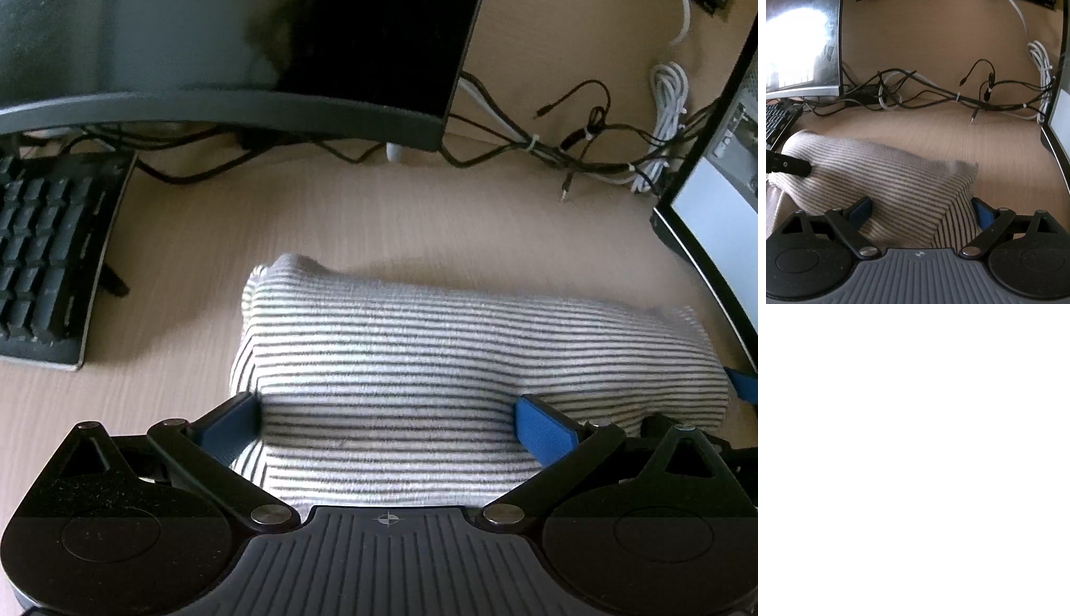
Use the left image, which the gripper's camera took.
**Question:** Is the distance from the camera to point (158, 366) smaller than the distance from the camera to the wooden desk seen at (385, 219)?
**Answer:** yep

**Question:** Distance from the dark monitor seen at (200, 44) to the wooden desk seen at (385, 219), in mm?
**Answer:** 179

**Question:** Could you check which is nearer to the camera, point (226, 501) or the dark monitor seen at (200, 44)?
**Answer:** point (226, 501)

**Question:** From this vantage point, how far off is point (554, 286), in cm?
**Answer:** 28

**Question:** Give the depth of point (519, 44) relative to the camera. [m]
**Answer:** 0.31

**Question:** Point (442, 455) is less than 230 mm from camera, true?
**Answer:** yep

